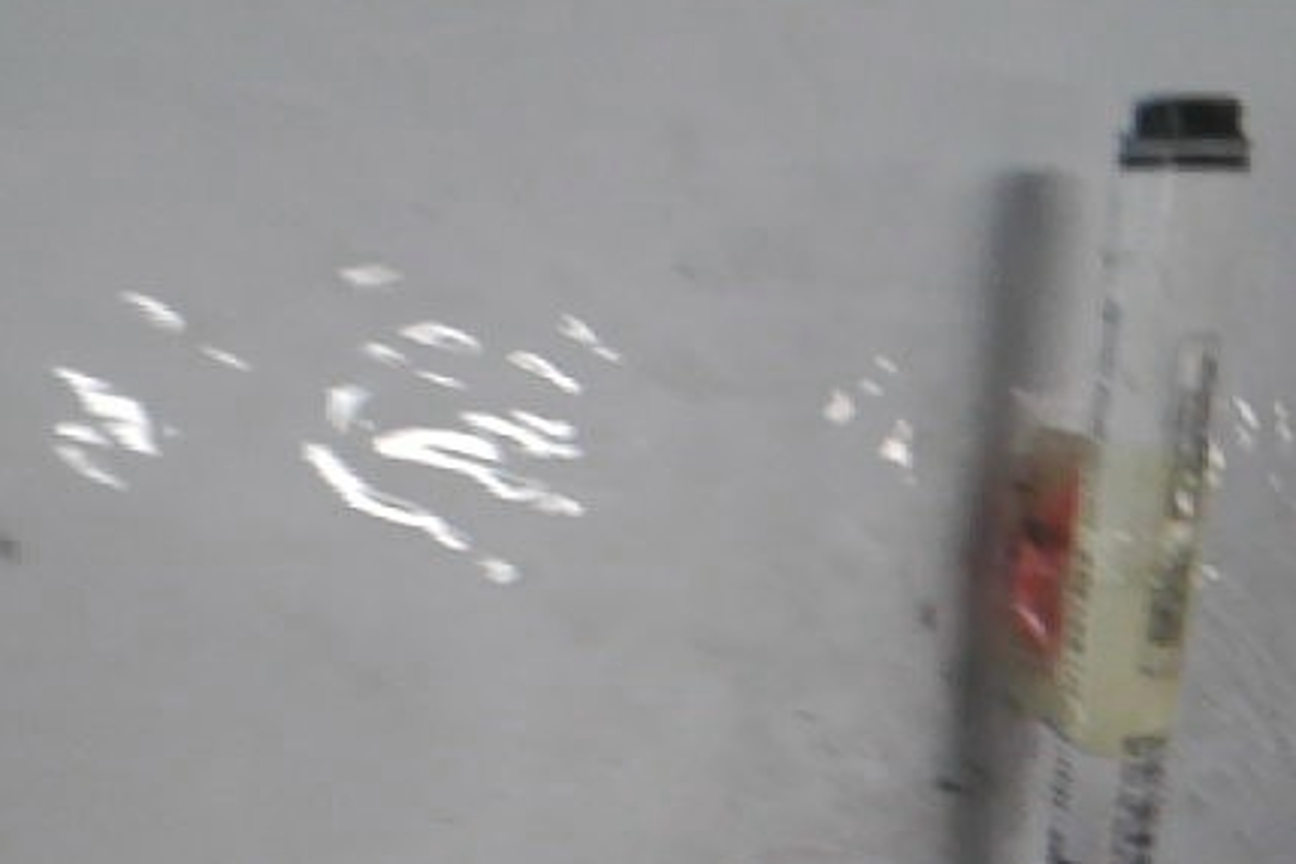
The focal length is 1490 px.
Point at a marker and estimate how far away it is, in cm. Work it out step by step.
Location: (1146, 484)
Edge pixels: (1076, 521), (1196, 536)
Size in the image = √((1196 - 1076)² + (536 - 521)²) = 121 px
Real size ≈ 1.6 cm
Depth = focal length × real size / size in the image = 1490 × 1.6 / 121 = 19.7 cm
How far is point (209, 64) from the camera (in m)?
0.15
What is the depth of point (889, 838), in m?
0.21
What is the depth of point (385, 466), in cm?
16.7
